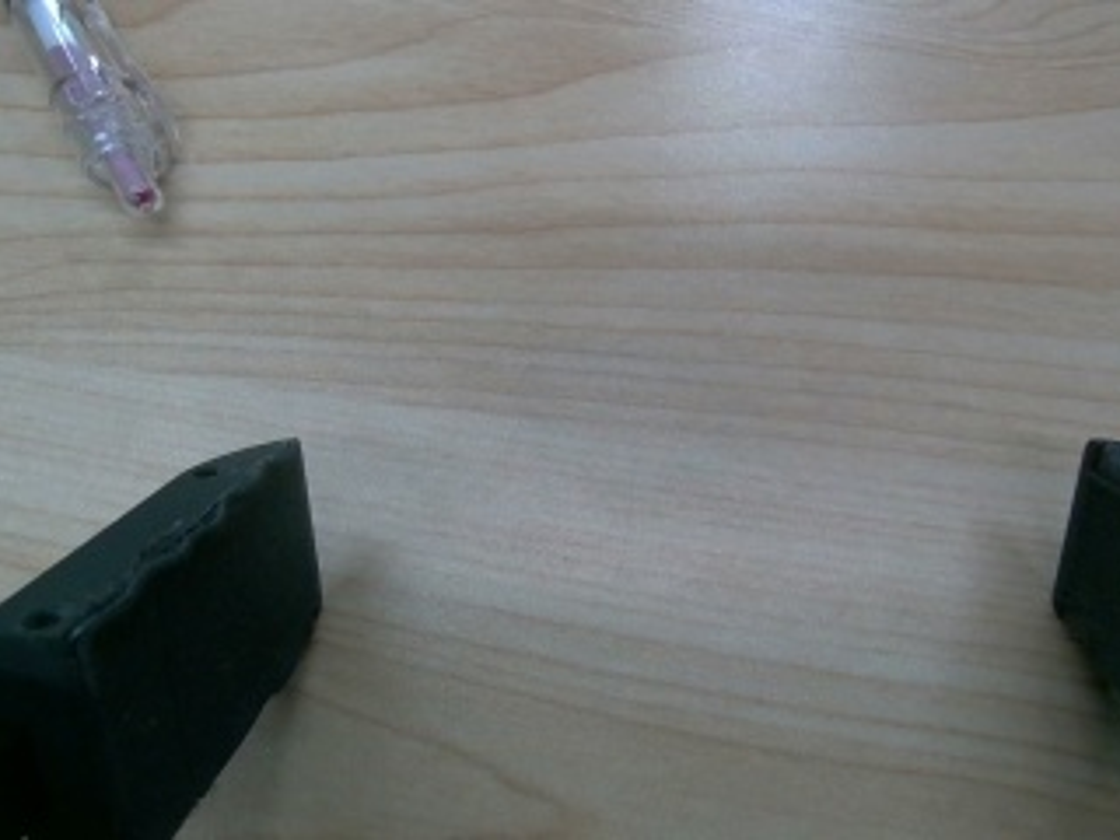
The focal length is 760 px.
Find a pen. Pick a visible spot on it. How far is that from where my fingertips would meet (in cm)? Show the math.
Where the fingertips would meet: pixel (681, 464), depth: about 11.2 cm
Pen: pixel (106, 99), depth: about 12.6 cm
Forward = object depth - fingertip depth = 12.6 - 11.2 = 1.4 cm
Right of the fingertips: about -9.5 cm
Down from the fingertips: about -6.0 cm
Straight-line distance = sqrt(forward^2 + right^2 + down^2) = sqrt(1.4^2 + (-9.5)^2 + (-6.0)^2) = 11.3 cm
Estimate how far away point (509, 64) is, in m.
0.142
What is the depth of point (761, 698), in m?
0.092
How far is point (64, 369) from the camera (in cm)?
11.2
